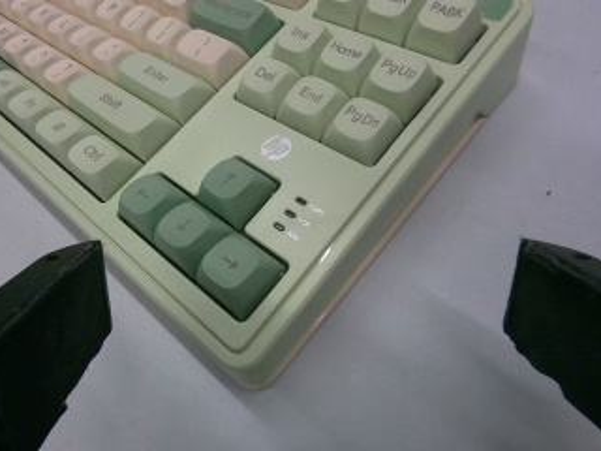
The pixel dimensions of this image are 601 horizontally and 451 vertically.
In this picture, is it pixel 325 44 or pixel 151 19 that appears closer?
pixel 325 44

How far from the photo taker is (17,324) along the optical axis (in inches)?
2.30

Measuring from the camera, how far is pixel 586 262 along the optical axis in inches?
2.97

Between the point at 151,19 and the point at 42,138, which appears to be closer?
the point at 42,138

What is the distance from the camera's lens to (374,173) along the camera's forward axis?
4.68 inches

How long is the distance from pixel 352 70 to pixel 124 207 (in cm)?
8.2

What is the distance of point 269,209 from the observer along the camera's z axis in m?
0.12

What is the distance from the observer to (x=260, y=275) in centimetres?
10.5

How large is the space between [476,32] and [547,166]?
51 mm

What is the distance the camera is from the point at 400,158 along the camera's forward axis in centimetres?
12.2

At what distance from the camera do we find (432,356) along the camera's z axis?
11.7cm

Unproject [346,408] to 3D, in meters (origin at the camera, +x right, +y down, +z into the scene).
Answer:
(0.012, 0.050, 0.112)

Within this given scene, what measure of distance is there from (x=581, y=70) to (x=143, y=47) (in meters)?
0.17

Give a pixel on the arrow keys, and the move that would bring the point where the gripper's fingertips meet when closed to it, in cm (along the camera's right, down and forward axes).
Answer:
[194,226], offset (-2.9, -0.6, -0.1)

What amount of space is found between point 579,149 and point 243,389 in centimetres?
13.8

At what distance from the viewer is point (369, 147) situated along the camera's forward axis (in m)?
0.12

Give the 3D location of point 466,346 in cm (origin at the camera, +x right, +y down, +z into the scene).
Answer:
(4.6, 3.4, 11.8)
